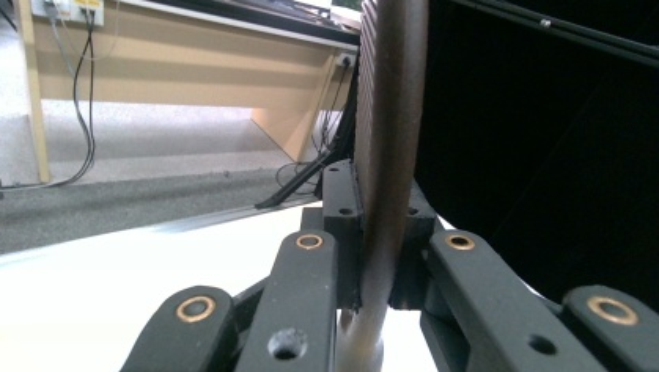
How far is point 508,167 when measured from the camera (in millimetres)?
1095

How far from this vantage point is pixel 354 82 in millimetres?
1416

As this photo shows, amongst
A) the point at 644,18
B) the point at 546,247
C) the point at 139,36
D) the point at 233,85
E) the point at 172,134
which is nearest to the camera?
the point at 644,18

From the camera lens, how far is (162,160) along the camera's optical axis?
1.61 m

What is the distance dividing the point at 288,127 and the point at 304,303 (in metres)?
1.96

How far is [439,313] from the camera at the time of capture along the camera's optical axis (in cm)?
7.7

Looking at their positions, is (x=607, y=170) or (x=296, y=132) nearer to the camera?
(x=607, y=170)

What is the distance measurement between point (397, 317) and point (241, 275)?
0.554ft

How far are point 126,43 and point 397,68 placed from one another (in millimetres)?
1391

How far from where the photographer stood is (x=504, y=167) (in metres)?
1.10

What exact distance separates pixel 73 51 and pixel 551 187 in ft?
5.08

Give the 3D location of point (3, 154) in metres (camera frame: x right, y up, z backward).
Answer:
(-1.294, 0.125, -1.344)

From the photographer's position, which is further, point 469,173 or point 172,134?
point 172,134

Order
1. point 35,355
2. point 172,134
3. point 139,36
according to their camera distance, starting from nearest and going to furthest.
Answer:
point 35,355
point 139,36
point 172,134

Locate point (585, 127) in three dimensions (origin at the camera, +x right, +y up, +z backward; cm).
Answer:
(70.8, 16.1, -93.6)

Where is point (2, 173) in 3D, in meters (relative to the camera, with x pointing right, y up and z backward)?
(-1.227, 0.047, -1.268)

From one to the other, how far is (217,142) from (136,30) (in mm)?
803

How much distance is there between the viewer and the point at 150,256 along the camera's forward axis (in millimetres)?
343

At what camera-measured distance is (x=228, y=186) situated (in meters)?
1.61

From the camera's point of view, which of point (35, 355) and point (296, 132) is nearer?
point (35, 355)

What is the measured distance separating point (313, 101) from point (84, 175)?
109.2 cm

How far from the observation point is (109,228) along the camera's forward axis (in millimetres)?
1208

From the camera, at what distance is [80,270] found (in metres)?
0.31
